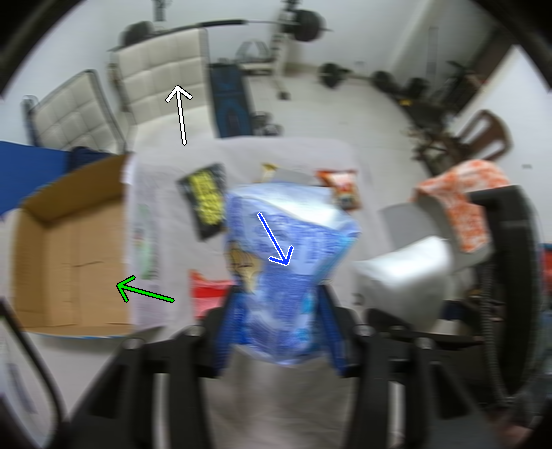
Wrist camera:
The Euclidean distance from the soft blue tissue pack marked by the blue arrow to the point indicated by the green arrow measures 338 mm.
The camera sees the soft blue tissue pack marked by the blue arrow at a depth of 83 mm.
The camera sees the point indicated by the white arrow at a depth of 692 mm.
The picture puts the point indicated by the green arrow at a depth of 274 mm.
